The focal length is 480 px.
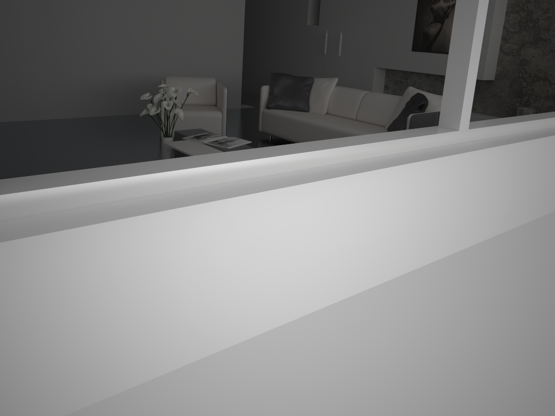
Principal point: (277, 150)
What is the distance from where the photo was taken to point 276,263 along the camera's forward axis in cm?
211

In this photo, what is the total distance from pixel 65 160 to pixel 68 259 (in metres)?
3.38

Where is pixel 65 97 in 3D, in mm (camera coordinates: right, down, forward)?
(-2889, -729, 6497)

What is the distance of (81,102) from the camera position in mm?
6645

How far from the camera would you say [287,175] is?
1.55 m

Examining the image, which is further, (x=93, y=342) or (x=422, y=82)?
(x=422, y=82)

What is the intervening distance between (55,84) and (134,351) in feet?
18.0

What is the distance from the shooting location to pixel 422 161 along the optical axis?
263cm

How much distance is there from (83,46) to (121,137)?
1691 mm

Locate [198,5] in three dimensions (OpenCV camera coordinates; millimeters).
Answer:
(-1223, -2259, 7399)

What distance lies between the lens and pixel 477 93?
6.65 m

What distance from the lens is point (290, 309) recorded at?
2.23m

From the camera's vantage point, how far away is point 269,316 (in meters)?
2.15

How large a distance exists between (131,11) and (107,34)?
1.61 feet

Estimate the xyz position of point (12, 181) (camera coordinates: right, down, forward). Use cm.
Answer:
(-65, 7, 116)

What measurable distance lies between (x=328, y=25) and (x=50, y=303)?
24.8ft

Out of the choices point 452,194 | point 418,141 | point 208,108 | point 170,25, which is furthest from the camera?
point 170,25

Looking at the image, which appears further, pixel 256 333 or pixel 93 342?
pixel 256 333

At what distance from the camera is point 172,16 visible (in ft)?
23.5

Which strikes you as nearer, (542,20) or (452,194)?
(452,194)

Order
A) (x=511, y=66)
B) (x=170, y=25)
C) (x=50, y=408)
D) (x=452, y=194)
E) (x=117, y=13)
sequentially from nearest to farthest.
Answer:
(x=50, y=408)
(x=452, y=194)
(x=511, y=66)
(x=117, y=13)
(x=170, y=25)

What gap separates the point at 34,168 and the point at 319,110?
3205 mm

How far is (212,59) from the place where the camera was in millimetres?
7770
